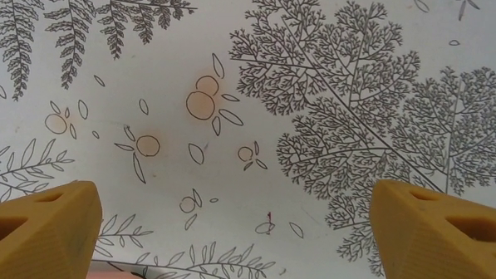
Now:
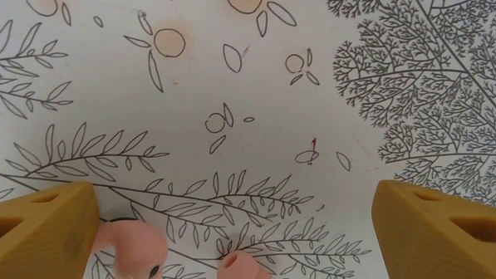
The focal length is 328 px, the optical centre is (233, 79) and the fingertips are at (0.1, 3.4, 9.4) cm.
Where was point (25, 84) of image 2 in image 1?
[44, 184]
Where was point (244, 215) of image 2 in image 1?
out of view
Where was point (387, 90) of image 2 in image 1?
[324, 168]
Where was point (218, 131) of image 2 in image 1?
[190, 211]
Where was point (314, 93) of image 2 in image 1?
[264, 175]
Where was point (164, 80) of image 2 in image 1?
[145, 174]
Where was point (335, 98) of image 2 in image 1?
[281, 178]
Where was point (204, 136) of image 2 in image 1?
[180, 216]
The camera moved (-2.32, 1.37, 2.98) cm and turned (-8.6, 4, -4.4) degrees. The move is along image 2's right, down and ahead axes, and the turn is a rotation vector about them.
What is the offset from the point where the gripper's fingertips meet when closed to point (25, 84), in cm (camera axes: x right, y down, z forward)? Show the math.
In image 1: (44, 184)
Lens distortion: small
With the camera's turn undone = (44, 184) rotated by (8.6, -4, 4.4) degrees = (13, 120)
Shift in y = 120 - 84 = 36 px
Pixels from centre = 120 - 79 = 41 px
Depth = (focal length × move down - pixels from centre × move ahead) / shift = (328 × 1.37 - 41 × 2.98) / 36 = (449.36 - 122.18) / 36 = 327.18 / 36 = 9.1 cm
Right of the camera = (x - centre x) × depth / focal length = (25 - 233) × 9.1 / 328 = -5.8 cm
Down from the camera = (y - centre y) × depth / focal length = (84 - 79) × 9.1 / 328 = 0.1 cm
From the fingertips = (right, down, depth) - fingertips = (-5.8, 0.1, 9.1) - (0.1, 3.4, 9.4) = (-5.9, -3.3, -0.3) cm
Between the fingers? no
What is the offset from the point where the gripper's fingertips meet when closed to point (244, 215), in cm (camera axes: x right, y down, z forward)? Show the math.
In image 1: out of view, so can't triangulate
Depth ≈ 10.2 cm
Right of the camera = (x - centre x) × depth / focal length = (244 - 233) × 10.2 / 328 = 0.3 cm
Down from the camera = (y - centre y) × depth / focal length = (215 - 79) × 10.2 / 328 = 4.2 cm
From the fingertips = (right, down, depth) - fingertips = (0.3, 4.2, 10.2) - (0.1, 3.4, 9.4) = (0.2, 0.8, 0.8) cm
Between the fingers? maybe
